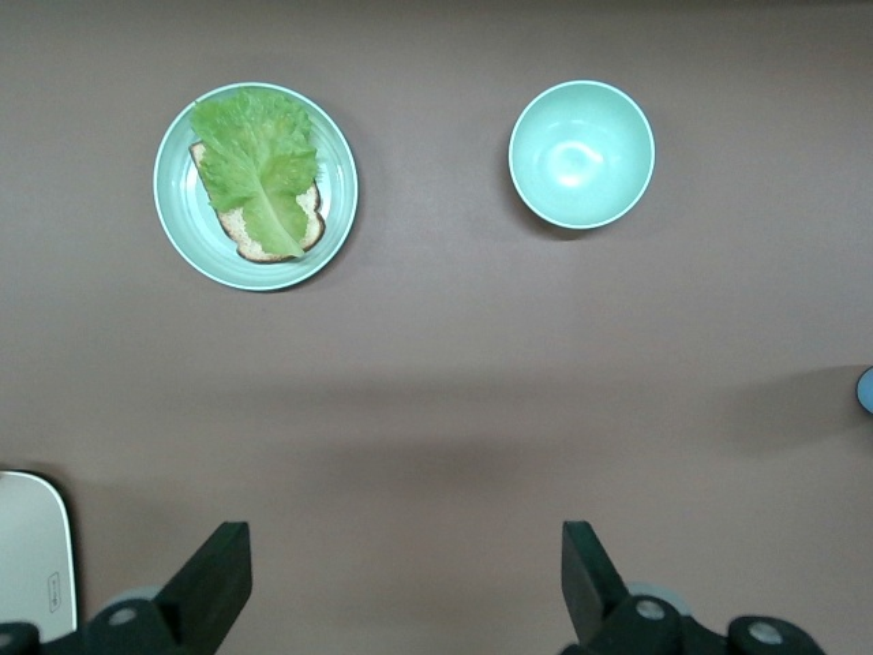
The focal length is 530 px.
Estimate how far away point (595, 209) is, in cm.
52.1
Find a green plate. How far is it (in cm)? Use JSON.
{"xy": [188, 221], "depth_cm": 53.0}
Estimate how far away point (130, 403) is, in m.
0.561
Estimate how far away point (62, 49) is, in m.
0.525
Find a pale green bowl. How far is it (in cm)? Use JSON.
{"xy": [583, 142], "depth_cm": 52.6}
